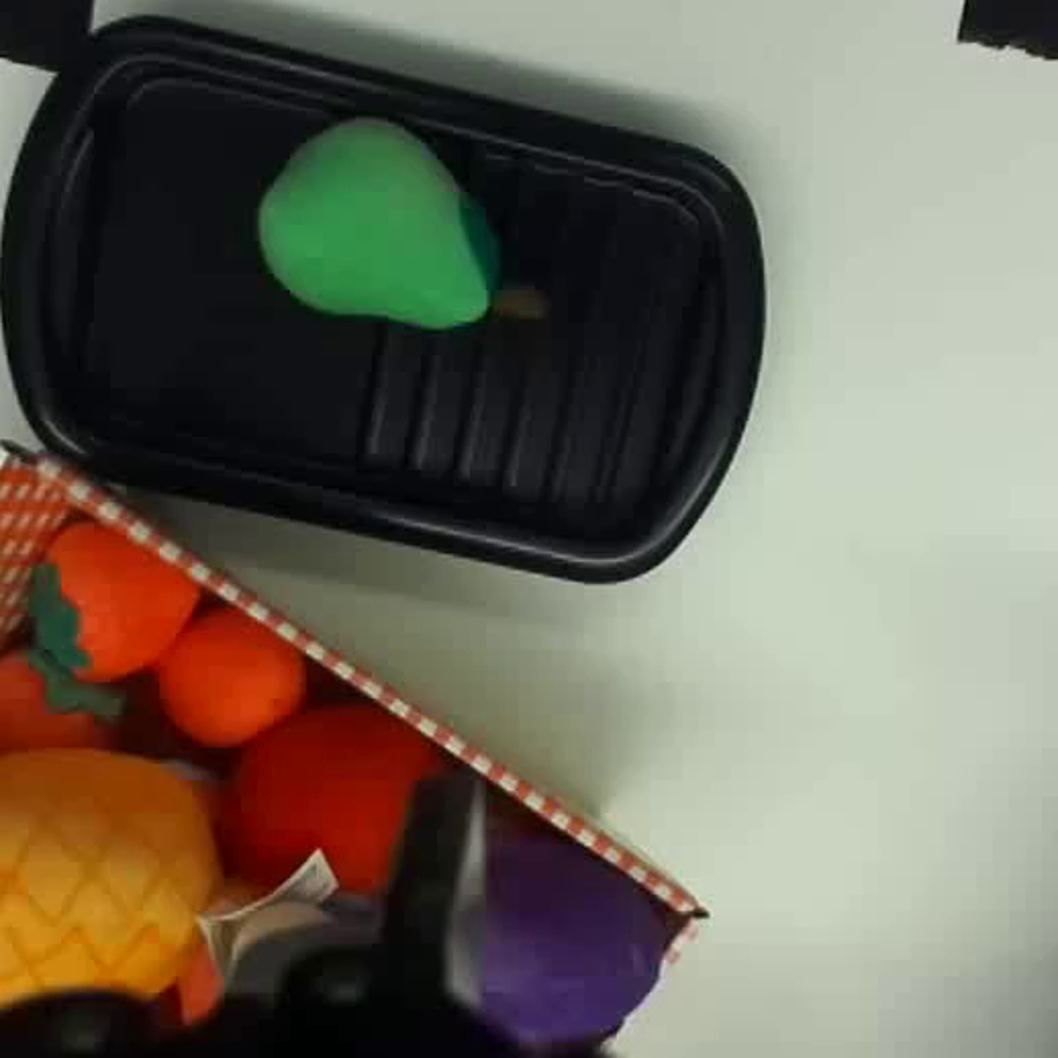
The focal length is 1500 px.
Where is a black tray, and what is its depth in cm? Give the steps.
Position in the image: (507, 442)
Edges: (6, 218), (749, 401)
Apparent size = √((749 − 6)² + (401 − 218)²) = 765 px
Actual size ≈ 25.7 cm
Distance = focal length × actual size ÷ apparent size = 1500 × 25.7 ÷ 765 = 50.4 cm
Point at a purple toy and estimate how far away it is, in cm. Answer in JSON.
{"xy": [579, 932], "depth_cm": 47.0}
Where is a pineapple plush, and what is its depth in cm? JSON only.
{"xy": [62, 834], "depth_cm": 45.7}
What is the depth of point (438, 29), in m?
0.513
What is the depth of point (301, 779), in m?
0.502
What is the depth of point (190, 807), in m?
0.495
